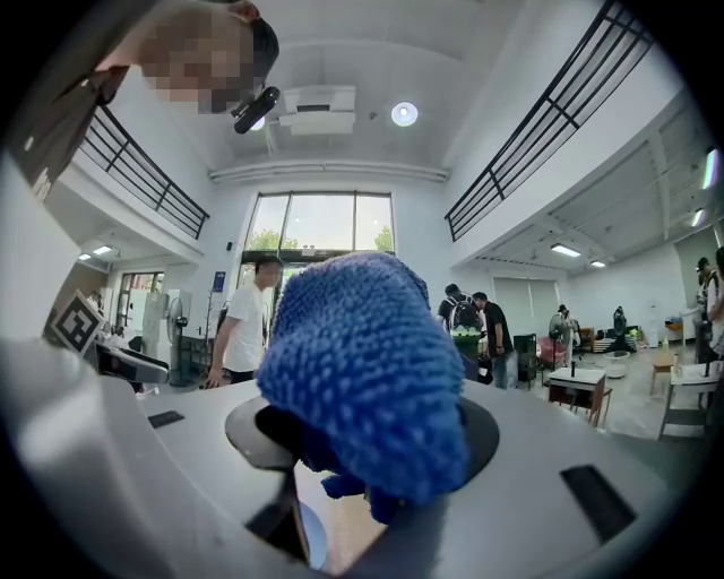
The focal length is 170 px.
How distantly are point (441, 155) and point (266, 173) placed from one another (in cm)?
426.9

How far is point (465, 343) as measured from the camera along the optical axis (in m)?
1.398

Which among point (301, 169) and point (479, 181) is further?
point (301, 169)

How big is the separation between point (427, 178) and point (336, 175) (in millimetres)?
2252

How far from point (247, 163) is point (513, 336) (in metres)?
8.276

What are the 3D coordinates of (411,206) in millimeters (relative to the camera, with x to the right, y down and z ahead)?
(1178, -1854, 3726)

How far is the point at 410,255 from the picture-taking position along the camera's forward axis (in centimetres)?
341.4

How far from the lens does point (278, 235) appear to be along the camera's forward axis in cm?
364.9

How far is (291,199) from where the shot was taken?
12.814ft

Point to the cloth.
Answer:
(368, 368)

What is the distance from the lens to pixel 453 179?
3360 millimetres

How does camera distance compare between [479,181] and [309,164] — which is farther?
[309,164]

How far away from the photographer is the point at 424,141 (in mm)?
3444

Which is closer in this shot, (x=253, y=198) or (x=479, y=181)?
(x=479, y=181)

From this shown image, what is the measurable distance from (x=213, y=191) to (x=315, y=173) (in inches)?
115.39

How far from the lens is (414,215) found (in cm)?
366.8

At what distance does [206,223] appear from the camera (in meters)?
3.260

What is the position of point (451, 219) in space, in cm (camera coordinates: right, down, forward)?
(207.6, -149.3, 350.3)
